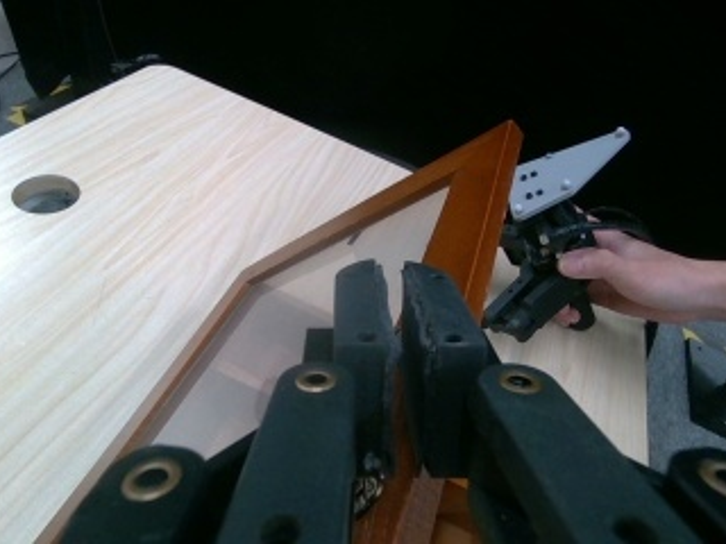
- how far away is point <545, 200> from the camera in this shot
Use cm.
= 33.4
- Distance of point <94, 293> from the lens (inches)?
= 13.6
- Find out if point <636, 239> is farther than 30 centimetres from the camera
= yes
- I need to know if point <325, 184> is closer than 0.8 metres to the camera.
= yes
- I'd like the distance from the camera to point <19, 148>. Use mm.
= 421
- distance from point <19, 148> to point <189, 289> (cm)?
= 21.7
